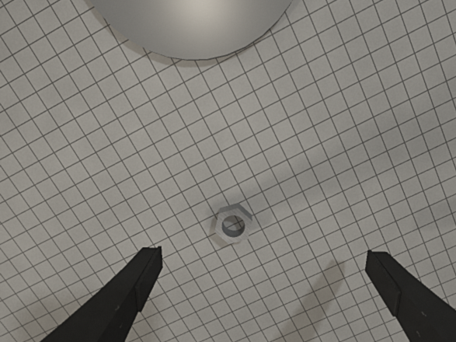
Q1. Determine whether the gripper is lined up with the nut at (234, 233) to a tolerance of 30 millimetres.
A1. yes

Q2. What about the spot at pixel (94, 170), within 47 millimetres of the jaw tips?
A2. no

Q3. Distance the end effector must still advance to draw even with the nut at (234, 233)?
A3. 16 millimetres

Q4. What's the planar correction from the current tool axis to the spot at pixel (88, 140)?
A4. 81 millimetres to the left, then 49 millimetres up

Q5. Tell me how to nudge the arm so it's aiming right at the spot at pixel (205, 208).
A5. 28 millimetres to the left, then 15 millimetres up

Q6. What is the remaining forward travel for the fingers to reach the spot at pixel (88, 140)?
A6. 21 millimetres

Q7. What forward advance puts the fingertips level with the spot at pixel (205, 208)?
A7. 20 millimetres

